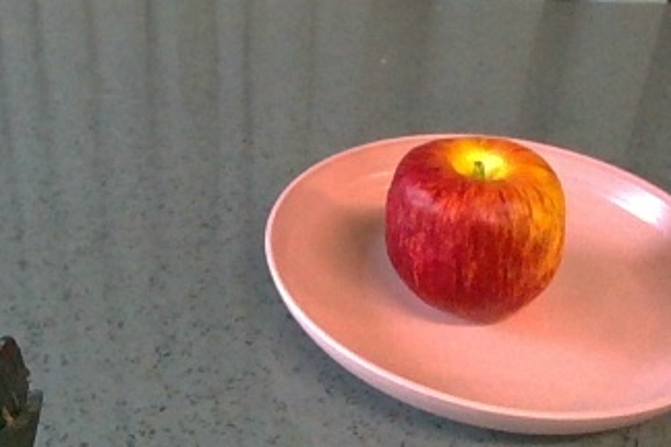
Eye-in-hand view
Tell me how far into the scene the plate at [636, 309] sits, measured from the camera. around 34.0cm
Give me the width of the apple at [477, 230], please. around 6.8cm
How much distance separates the camera from the table at [36, 288]? around 36.0cm
